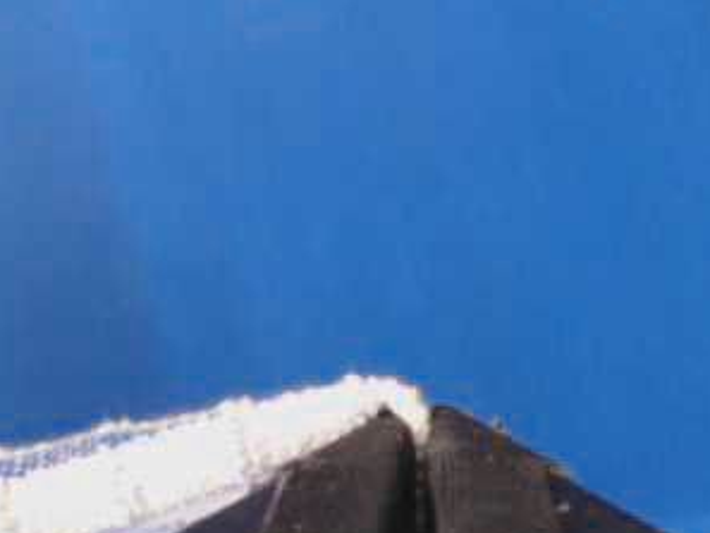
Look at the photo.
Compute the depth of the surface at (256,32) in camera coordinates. The surface at (256,32) appears at a camera distance of 0.366 metres.
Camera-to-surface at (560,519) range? The distance from the camera to the surface at (560,519) is 0.107 metres.
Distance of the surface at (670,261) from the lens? The range from the camera to the surface at (670,261) is 0.351 metres.
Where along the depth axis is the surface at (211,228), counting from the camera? In camera coordinates, the surface at (211,228) has a depth of 0.344 metres.
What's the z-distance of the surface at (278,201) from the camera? From where the picture was taken, the surface at (278,201) is about 0.348 metres away.
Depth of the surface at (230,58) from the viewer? Relative to the camera, the surface at (230,58) sits at a depth of 0.362 metres.
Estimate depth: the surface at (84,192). The camera sees the surface at (84,192) at a depth of 0.344 metres.
